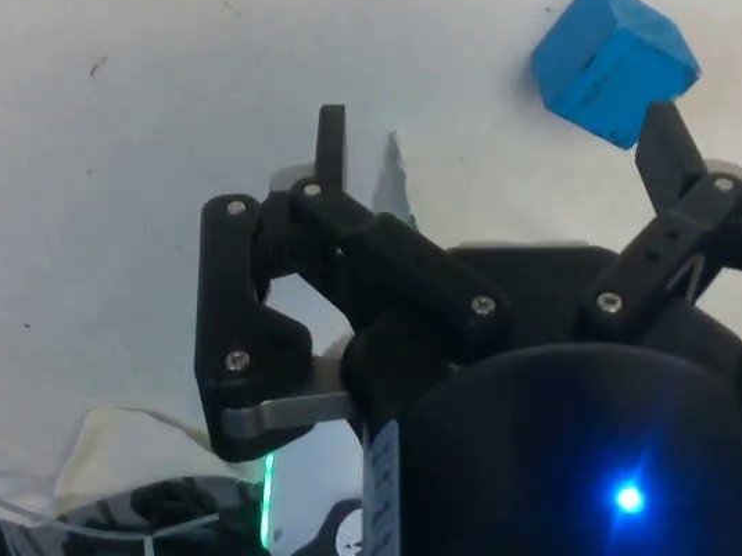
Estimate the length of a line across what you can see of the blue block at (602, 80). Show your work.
True span ≈ 6.6 cm
Endpoints: (572, 121), (656, 11)
Span in the image = √((656 − 572)² + (121 − 11)²) = 138 px
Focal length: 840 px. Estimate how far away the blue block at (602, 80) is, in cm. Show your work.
Depth = focal length × true span ÷ span in the image = 840 × 6.6 ÷ 138 = 40.2 cm
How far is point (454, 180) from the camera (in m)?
0.472
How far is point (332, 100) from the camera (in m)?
0.440
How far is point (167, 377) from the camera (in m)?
0.590
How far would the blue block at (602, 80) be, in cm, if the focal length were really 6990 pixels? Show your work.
Depth = focal length × true span ÷ span in the image = 6990 × 6.6 ÷ 138 = 334.3 cm
